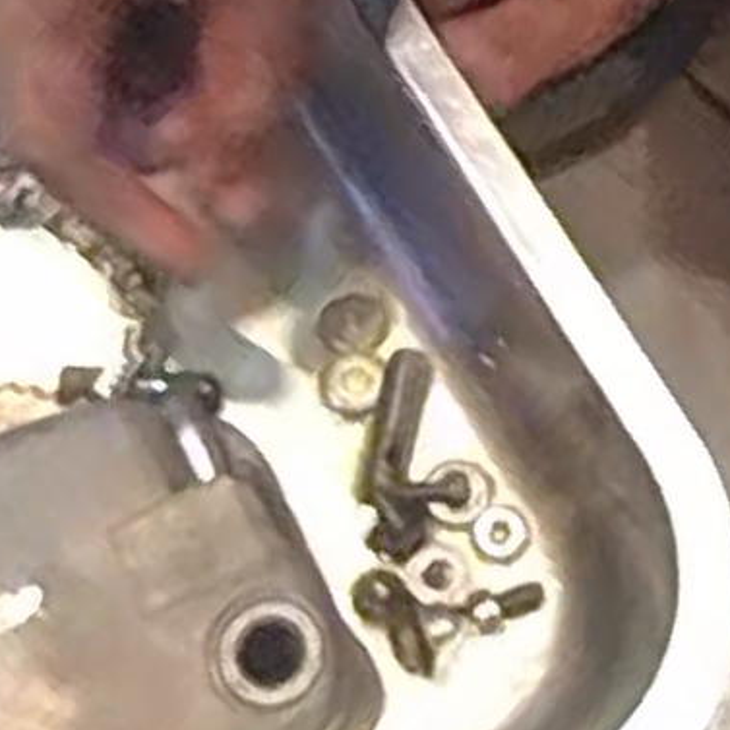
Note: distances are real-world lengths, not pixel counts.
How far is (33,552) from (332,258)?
0.117 meters

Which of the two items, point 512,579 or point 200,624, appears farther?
point 512,579

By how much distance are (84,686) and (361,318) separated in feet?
0.412

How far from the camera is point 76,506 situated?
13.53 inches

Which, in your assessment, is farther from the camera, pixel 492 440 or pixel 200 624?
pixel 492 440

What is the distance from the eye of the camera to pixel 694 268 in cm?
41.2

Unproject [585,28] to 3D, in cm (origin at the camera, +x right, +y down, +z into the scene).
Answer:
(5.8, -8.9, 39.9)

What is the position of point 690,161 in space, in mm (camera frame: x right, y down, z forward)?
(91, -57, 420)

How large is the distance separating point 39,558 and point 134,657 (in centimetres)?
3.0

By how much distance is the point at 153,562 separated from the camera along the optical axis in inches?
13.28

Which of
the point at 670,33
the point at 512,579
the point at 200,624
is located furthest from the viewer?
the point at 670,33

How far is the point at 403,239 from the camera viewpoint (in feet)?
1.352

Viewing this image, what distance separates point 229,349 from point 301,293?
24 mm

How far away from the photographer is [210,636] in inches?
13.15

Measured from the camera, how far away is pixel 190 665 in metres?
0.331

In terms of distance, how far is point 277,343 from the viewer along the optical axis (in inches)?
16.12

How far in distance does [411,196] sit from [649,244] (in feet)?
0.217

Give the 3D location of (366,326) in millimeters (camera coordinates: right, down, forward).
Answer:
(1, -11, 410)

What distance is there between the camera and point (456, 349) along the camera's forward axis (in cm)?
40.5

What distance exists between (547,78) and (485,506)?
0.377ft

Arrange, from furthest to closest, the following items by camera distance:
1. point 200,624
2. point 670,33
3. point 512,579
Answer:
point 670,33 → point 512,579 → point 200,624

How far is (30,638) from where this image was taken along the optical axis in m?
0.333
